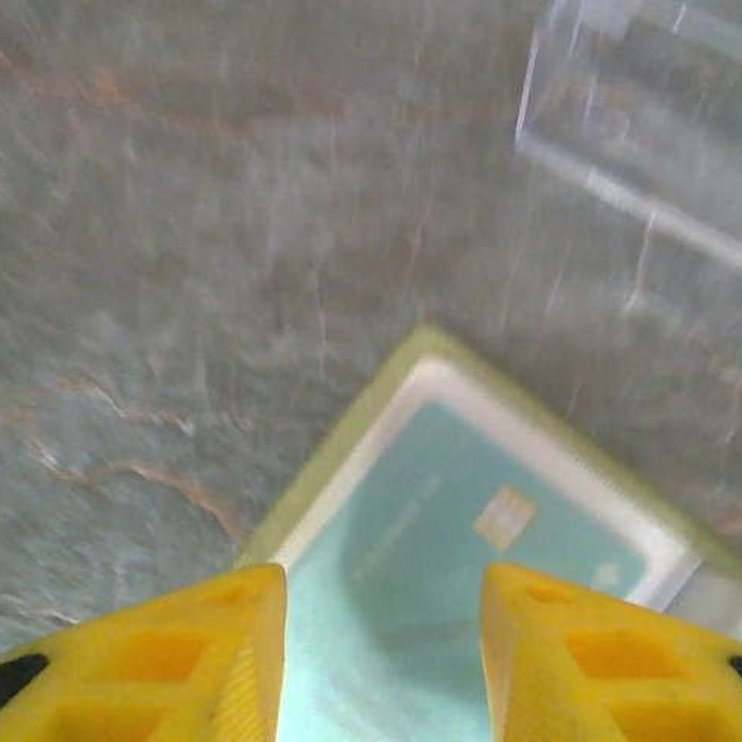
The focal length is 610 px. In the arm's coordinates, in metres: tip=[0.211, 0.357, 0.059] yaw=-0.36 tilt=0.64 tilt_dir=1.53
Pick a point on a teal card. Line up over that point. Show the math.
Teal card: pixel (382, 665)
Going straight down, the gripper lands at: (421, 558)
Offset right in the picture: about -0.008 m
Offset up in the picture: about -0.021 m
Picture right, in the arm's axes = (cos(yaw), sin(yaw)) = (cos(-0.36), sin(-0.36)) = (0.936, -0.352)
Picture up, in the arm's axes = (-sin(yaw), cos(yaw)) = (0.352, 0.936)
Move = offset right * picture right + offset up * picture up = -0.008 * (0.936, -0.352) + (-0.021) * (0.352, 0.936) = (-0.015, -0.017) m
New position = tip + move = (0.211, 0.357) + (-0.015, -0.017) = (0.196, 0.340) m
Length of the move = sqrt((-0.015)^2 + (-0.017)^2) = 0.023 m
Already lined up (within 0.02 m)? 0.023 >= 0.02, so no
